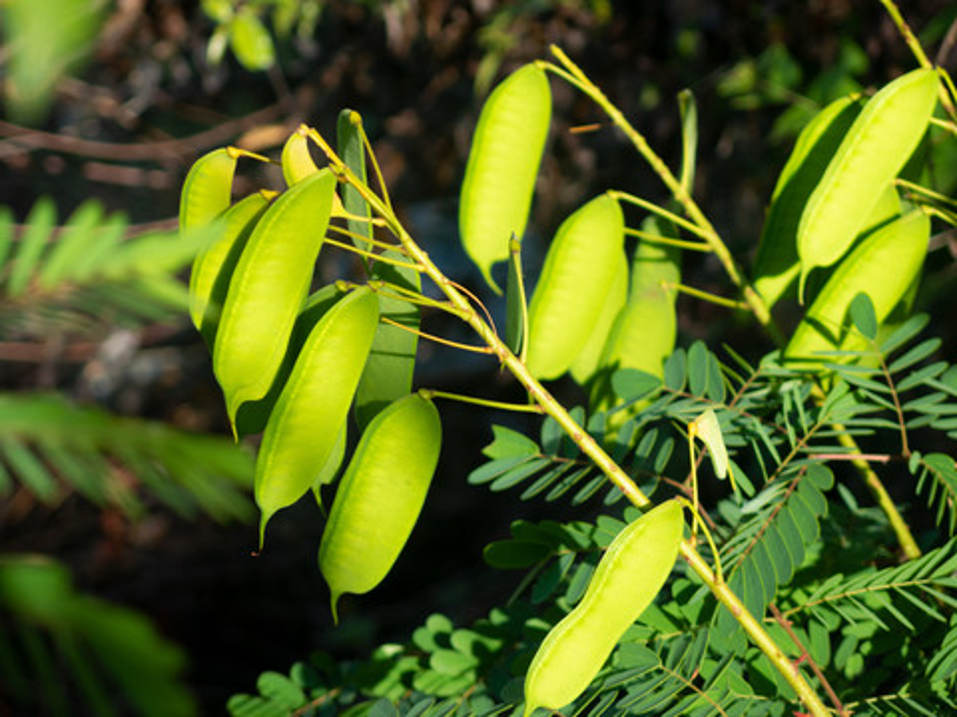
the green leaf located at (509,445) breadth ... 0.8 centimetres
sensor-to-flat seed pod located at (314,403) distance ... 29.9 centimetres
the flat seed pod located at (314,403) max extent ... 6.2 centimetres
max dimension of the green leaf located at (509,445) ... 1.4 centimetres
